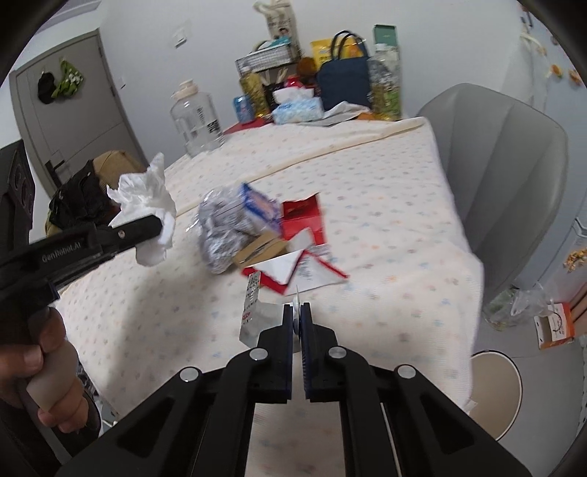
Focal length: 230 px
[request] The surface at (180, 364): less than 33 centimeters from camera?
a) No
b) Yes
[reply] b)
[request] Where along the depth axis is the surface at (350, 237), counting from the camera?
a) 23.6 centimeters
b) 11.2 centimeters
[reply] a)
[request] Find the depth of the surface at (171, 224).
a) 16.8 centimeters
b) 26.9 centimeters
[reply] a)
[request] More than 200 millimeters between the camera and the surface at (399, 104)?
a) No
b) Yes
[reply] b)
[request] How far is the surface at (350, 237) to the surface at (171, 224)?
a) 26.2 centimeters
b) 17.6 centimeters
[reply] b)
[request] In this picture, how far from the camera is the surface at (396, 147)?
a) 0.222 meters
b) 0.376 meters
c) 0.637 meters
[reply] b)
